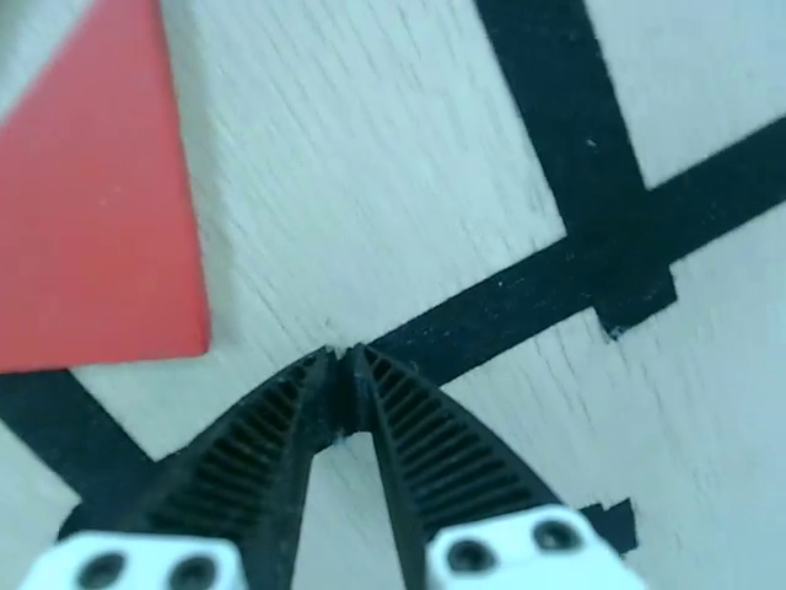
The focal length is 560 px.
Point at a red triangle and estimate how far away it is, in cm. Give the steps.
Location: (102, 273)
Endpoints: (76, 29), (105, 360)
Size in pixels = √((105 - 76)² + (360 - 29)²) = 332 px
Real size ≈ 5.9 cm
Depth = focal length · real size / size in pixels = 560 · 5.9 / 332 = 10.0 cm
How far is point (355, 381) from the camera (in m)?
0.112
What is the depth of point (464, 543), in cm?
7.7
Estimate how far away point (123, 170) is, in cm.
9.8
